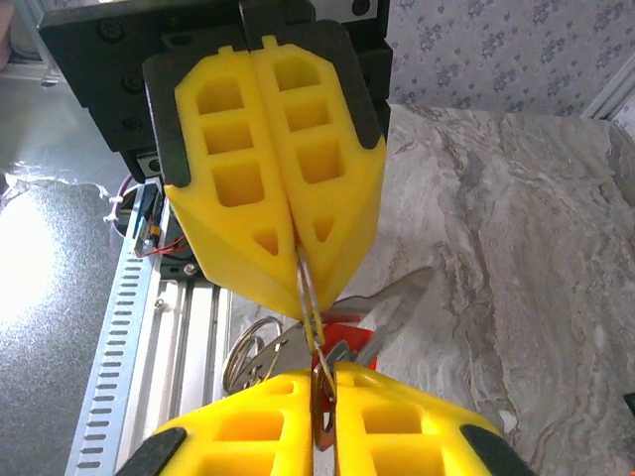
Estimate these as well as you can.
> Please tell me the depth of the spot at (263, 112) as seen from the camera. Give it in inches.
3.5
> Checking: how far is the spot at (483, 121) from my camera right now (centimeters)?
69.7
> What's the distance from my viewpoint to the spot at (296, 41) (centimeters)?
9.7
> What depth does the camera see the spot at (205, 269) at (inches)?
3.8
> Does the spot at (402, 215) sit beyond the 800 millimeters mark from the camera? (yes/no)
No
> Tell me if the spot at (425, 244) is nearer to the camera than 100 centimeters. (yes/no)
Yes
